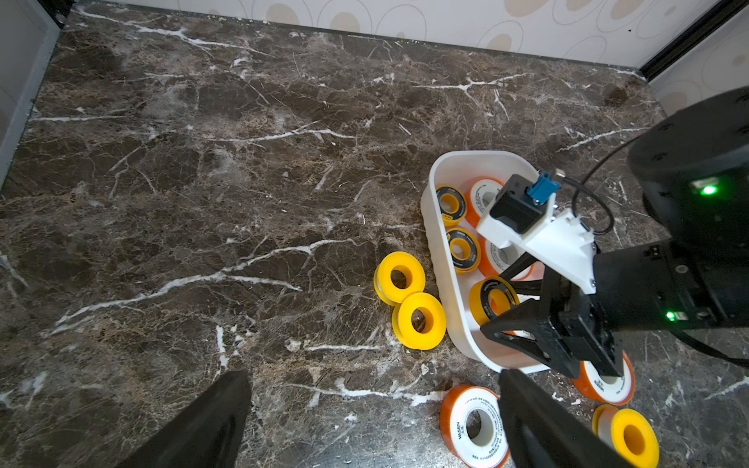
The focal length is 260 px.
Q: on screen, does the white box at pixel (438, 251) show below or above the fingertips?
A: above
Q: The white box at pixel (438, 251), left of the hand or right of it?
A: right
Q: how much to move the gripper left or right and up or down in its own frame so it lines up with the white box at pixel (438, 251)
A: 7.9 centimeters right, 7.2 centimeters down
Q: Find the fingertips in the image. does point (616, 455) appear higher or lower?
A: lower
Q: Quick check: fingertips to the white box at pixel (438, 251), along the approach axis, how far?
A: 20.8 centimeters
